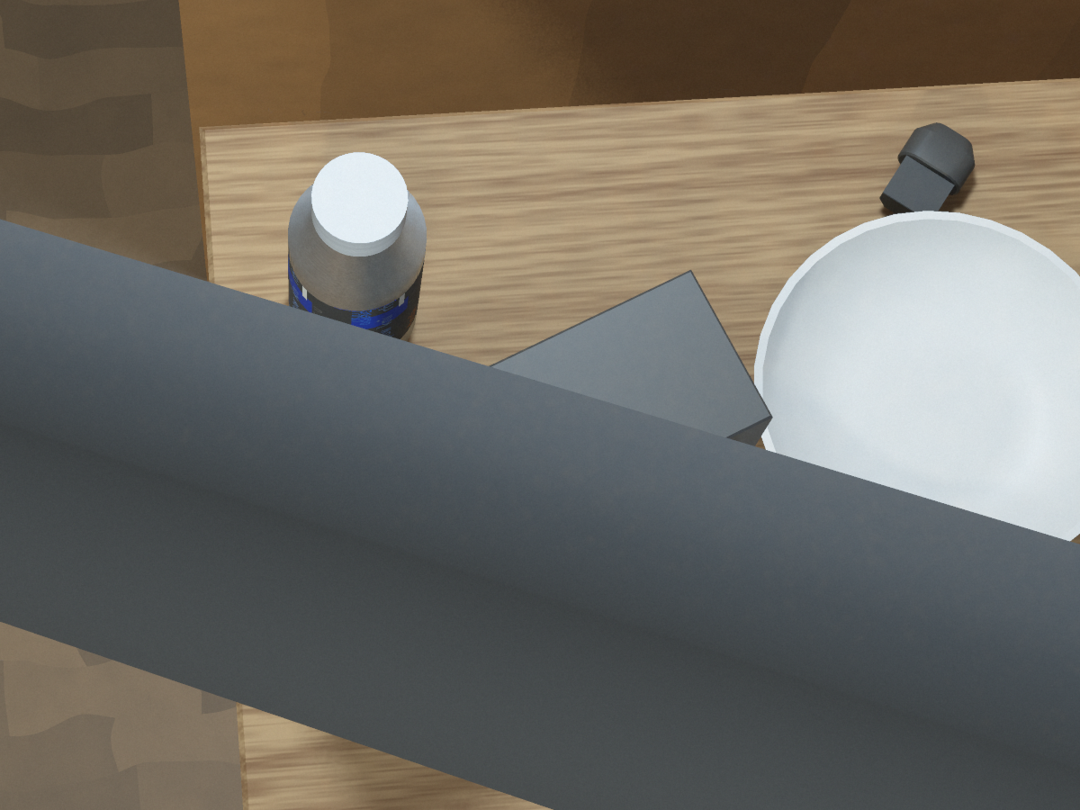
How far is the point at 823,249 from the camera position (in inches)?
37.69

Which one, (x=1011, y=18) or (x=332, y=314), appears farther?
(x=1011, y=18)

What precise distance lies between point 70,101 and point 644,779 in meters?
1.439

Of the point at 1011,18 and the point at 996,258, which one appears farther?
the point at 1011,18

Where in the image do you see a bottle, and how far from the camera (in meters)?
(358, 247), 0.855 meters

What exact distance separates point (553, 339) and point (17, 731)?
0.940 meters

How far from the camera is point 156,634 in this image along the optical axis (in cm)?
47.9

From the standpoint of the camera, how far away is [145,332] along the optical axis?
48.2 centimetres

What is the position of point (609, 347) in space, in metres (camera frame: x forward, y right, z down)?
(0.866, 0.022, -0.018)

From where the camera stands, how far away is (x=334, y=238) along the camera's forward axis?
85.4 centimetres

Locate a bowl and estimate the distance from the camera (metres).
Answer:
[933,366], 0.972 metres

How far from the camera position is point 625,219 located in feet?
3.221

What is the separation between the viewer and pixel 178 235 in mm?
1812

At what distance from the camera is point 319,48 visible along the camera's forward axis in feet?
4.758

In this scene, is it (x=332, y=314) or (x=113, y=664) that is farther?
(x=113, y=664)

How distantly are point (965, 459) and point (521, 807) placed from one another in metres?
0.198

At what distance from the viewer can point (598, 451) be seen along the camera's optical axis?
1.526 ft

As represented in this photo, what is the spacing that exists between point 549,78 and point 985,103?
544 millimetres

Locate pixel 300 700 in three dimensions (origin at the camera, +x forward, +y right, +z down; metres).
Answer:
(0.478, -0.042, 0.051)
